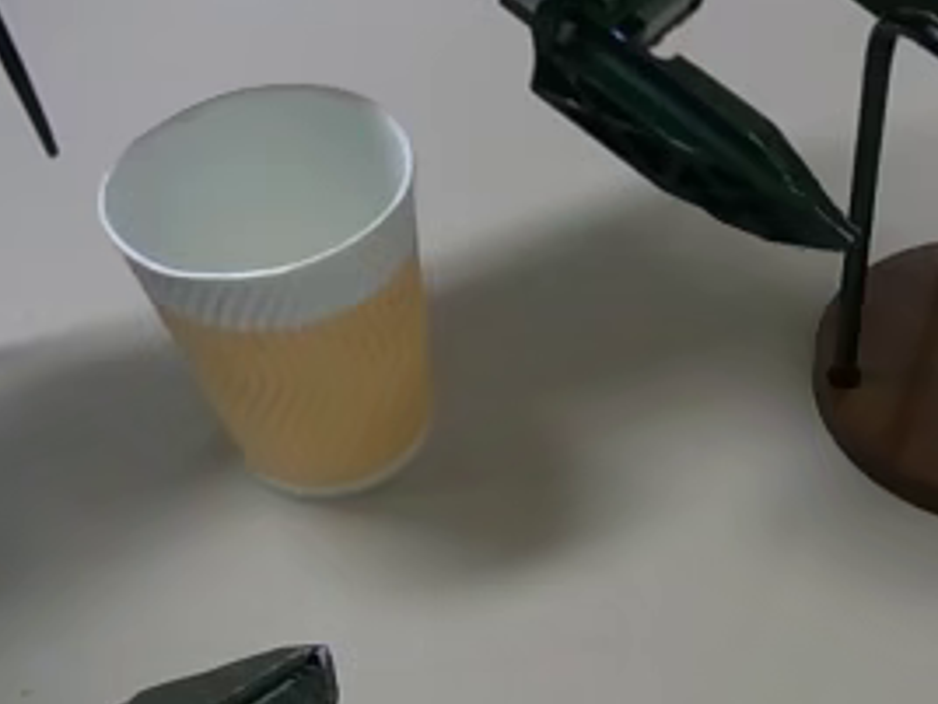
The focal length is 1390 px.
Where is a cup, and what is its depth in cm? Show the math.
Position in the image: (260, 211)
Opposite edges: (209, 103), (414, 449)
Size in pixels = √((414 − 209)² + (449 − 103)²) = 402 px
Real size ≈ 10.1 cm
Distance from the camera = focal length × real size ÷ size in pixels = 1390 × 10.1 ÷ 402 = 34.9 cm
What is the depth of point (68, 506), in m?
0.37
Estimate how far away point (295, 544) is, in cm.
36.4
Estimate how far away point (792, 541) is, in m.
0.36
